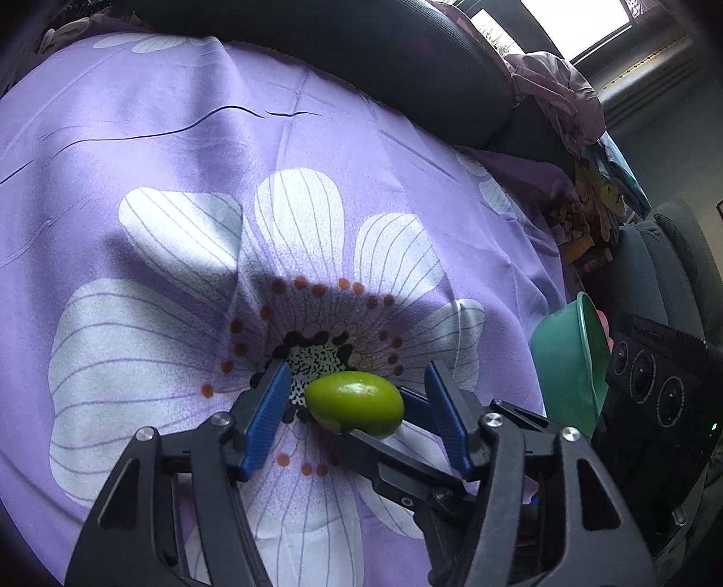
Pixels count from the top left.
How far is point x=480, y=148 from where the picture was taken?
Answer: 45.6 centimeters
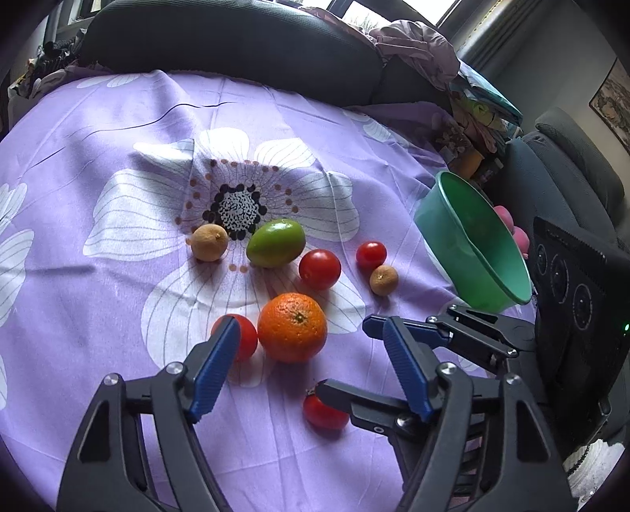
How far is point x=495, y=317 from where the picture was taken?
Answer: 14.0 centimeters
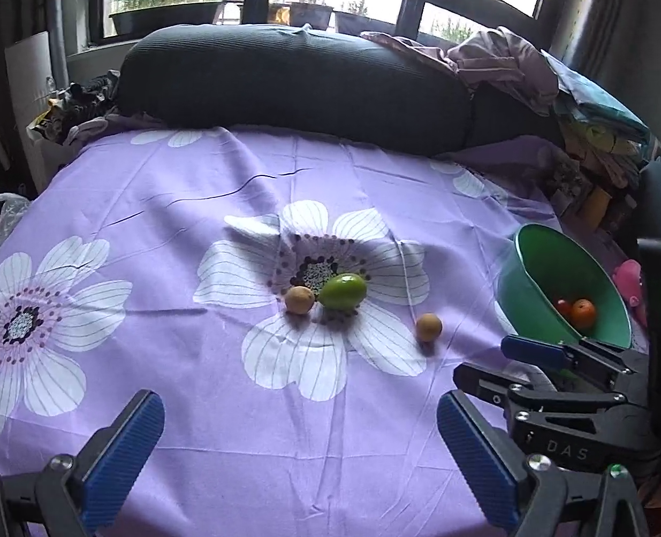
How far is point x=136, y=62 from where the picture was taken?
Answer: 49.9 centimeters
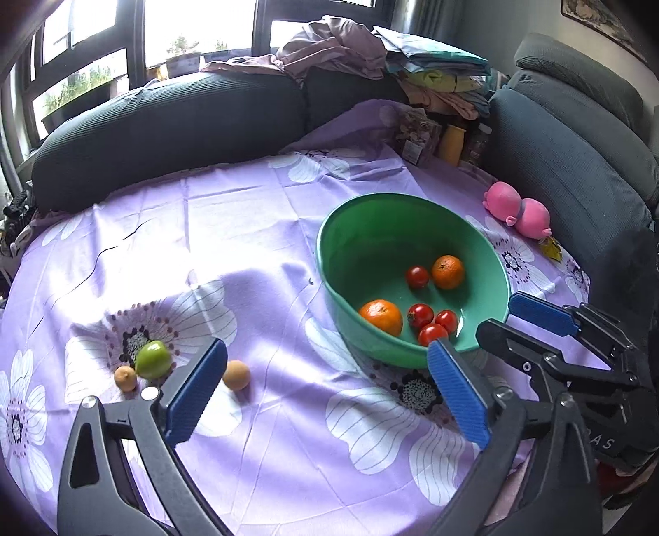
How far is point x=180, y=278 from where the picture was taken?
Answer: 24.1 centimeters
